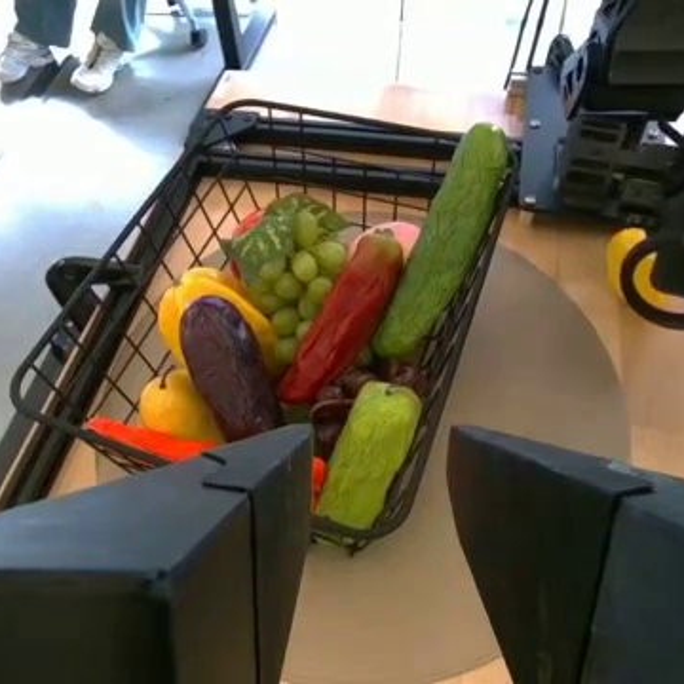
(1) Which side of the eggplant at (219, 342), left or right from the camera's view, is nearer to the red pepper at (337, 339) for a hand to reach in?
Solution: Right
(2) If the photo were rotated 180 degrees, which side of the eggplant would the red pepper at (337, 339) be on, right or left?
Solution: Left
